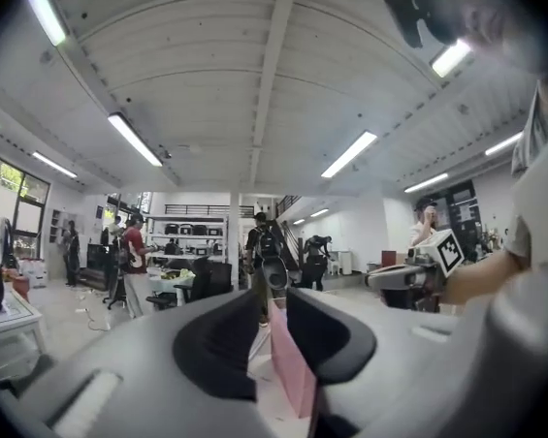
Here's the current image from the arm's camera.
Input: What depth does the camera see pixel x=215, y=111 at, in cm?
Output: 151.6 cm
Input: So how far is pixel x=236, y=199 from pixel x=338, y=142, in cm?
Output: 252.2 cm
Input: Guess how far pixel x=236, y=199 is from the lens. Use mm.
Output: 3482 mm
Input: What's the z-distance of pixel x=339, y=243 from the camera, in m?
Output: 4.924 m
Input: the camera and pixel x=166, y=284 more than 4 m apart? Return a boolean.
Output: False
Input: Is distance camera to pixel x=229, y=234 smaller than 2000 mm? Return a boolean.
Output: False
